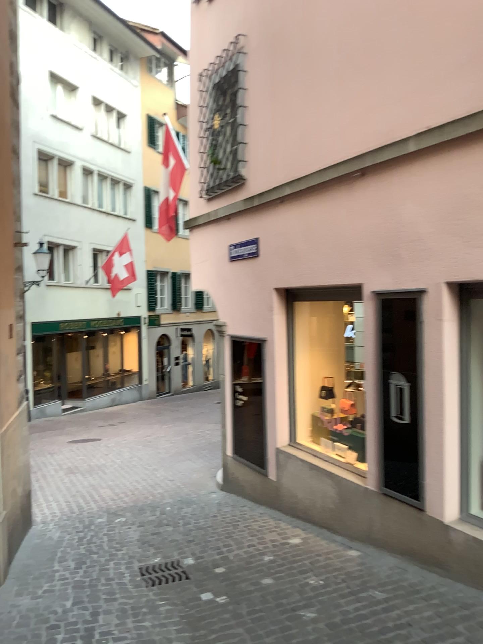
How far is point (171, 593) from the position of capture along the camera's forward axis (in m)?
3.97

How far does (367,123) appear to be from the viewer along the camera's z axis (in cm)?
441

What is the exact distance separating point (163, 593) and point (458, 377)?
2.69 metres

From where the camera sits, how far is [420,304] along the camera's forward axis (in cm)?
396

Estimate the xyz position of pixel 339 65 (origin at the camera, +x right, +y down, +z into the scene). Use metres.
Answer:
(0.86, -2.25, 4.73)

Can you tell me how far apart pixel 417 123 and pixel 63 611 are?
14.2 feet

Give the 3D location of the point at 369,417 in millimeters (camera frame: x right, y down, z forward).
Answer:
(1071, 820, 4504)

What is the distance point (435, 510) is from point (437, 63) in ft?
10.6

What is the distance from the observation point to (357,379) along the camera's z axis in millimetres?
4707

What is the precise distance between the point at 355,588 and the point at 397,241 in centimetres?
258

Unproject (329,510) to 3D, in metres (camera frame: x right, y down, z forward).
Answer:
(0.81, 1.78, 5.00)

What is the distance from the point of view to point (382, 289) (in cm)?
436

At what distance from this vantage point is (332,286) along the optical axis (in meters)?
4.93

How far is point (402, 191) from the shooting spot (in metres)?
4.12

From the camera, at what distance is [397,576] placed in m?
3.92

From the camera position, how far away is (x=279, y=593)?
383cm
